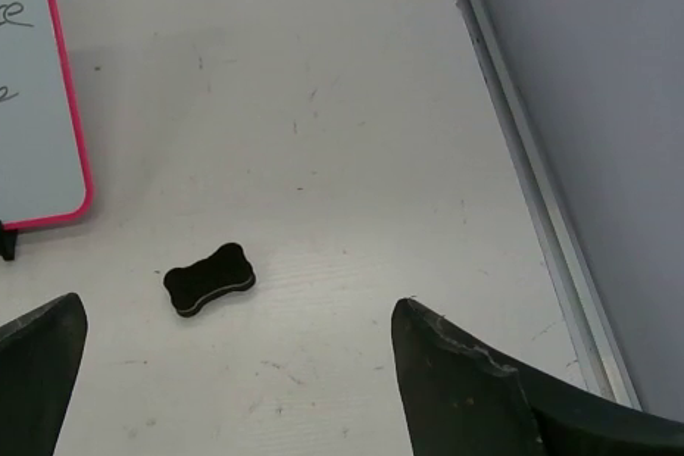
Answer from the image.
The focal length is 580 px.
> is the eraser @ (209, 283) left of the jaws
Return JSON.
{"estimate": true}
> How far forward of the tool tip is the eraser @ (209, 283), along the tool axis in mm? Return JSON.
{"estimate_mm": 193}
